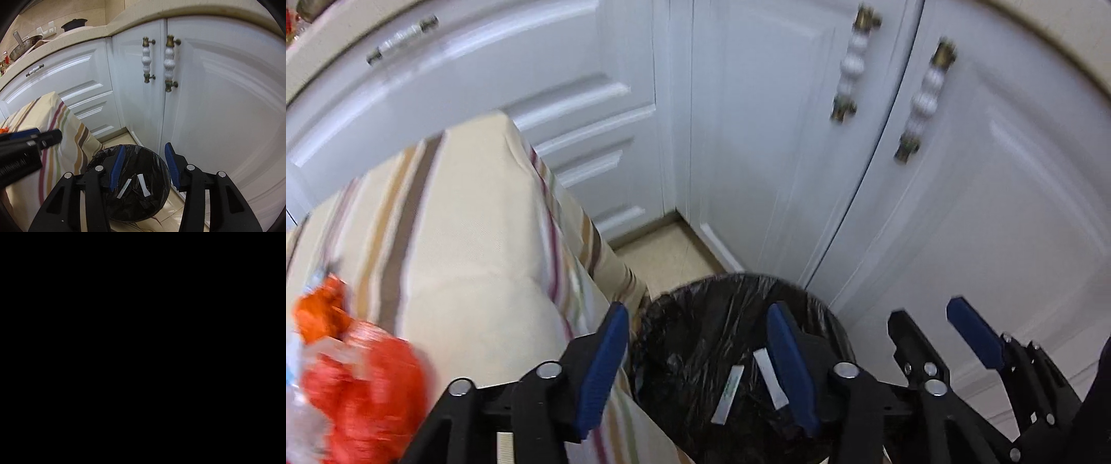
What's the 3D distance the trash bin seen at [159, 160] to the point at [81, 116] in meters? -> 0.52
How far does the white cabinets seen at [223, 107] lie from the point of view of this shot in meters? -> 0.14
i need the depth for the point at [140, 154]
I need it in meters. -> 0.38
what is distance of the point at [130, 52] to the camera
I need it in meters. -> 0.33
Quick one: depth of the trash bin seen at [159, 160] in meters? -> 0.33
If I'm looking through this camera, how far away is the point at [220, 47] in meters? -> 0.11
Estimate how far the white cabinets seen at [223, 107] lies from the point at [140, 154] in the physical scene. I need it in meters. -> 0.31
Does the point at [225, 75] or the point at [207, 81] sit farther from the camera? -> point at [207, 81]
